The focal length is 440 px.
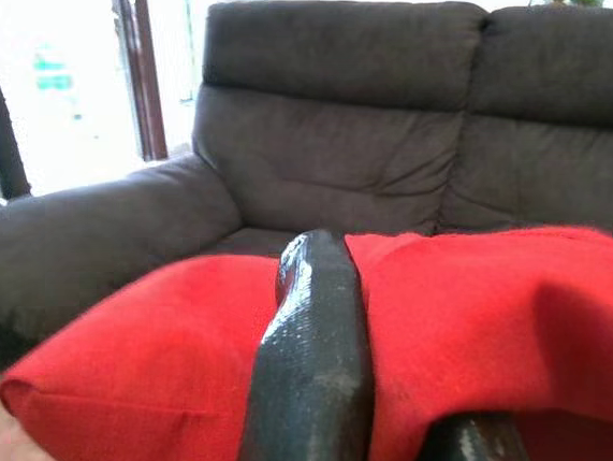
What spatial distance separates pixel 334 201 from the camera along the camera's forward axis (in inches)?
35.62

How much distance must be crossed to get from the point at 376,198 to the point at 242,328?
81.3 cm

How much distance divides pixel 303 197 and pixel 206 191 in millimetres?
212

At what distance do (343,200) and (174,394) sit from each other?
83.5cm

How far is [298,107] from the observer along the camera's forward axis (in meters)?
0.945

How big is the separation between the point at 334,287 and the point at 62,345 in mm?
53

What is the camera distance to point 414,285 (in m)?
0.062

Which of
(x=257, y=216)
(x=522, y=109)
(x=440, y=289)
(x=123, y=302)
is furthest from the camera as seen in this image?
(x=257, y=216)

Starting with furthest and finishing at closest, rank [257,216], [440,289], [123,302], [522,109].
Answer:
1. [257,216]
2. [522,109]
3. [123,302]
4. [440,289]

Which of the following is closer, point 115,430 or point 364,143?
point 115,430

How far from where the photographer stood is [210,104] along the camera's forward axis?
1.044 m

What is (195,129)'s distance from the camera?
107.7cm

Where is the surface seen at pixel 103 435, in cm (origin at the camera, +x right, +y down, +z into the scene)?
(-3.4, 3.4, 7.4)

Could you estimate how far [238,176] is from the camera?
38.94 inches

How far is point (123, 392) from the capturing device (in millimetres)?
74

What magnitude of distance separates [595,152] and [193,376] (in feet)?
2.905

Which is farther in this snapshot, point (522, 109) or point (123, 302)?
point (522, 109)

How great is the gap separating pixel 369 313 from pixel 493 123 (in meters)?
0.855

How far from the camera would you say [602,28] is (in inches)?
28.73

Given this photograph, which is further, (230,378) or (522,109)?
(522,109)

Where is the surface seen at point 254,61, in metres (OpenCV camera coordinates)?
(-0.116, -0.376, 0.961)

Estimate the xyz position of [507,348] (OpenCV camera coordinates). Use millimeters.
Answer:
(25, 15, 55)

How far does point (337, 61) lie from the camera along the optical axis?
2.882 ft
